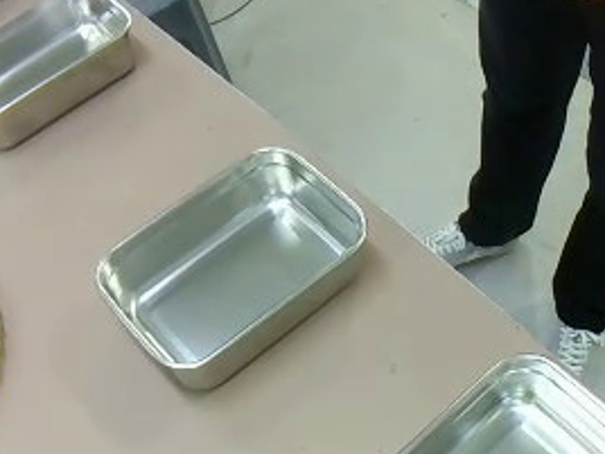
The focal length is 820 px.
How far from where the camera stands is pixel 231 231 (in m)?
0.67

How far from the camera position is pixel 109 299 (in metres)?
0.59

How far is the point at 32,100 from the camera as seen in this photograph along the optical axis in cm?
73.5

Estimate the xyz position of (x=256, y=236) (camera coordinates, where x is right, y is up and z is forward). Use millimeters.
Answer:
(-38, -7, 667)

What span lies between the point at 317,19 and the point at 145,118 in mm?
1602

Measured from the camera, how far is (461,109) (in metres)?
2.01

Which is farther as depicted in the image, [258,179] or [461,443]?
[258,179]

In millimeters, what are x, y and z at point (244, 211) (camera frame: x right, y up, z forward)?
(-47, 13, 669)

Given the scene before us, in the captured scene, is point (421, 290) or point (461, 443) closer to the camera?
point (461, 443)

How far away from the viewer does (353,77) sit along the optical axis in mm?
2116

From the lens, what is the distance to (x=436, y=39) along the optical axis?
2180 millimetres

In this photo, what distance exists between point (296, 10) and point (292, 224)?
1765 mm

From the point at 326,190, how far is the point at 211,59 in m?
1.30

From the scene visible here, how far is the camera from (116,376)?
1.989 ft

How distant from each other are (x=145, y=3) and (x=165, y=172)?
102.2 centimetres

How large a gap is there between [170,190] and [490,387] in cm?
33.5

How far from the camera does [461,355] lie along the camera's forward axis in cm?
58.7

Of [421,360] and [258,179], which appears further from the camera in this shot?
[258,179]

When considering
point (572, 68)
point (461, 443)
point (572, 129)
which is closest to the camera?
point (461, 443)

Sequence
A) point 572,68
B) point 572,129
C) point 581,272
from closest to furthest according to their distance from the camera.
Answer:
point 572,68, point 581,272, point 572,129

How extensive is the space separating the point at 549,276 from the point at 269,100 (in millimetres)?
854

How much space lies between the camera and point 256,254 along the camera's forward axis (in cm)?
65.7

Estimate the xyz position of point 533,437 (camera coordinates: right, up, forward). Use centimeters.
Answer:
(16.0, -14.4, 53.7)
